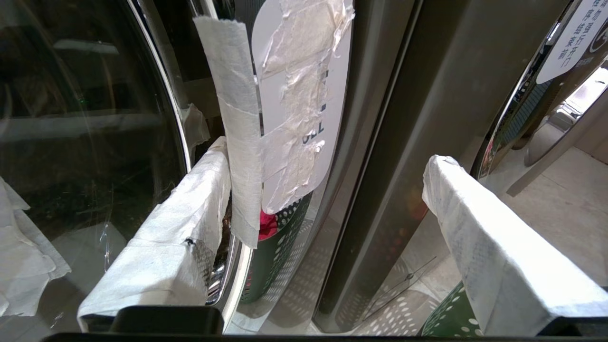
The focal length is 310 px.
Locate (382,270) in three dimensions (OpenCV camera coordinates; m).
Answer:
(0.101, 0.122, 0.391)

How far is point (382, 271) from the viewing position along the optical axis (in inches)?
15.48

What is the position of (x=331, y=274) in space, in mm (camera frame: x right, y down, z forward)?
(34, 120, 373)

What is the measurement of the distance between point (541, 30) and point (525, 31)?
17 millimetres

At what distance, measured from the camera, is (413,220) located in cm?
33.8

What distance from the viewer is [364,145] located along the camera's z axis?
0.23 m

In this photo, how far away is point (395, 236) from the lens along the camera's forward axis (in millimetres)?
343

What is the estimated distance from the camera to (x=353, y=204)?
28.0 cm

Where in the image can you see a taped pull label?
(294, 94)

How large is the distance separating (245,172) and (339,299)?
347 millimetres

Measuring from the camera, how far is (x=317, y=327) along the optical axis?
48.4 cm

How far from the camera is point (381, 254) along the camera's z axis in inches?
14.12

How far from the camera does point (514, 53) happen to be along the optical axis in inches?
8.61
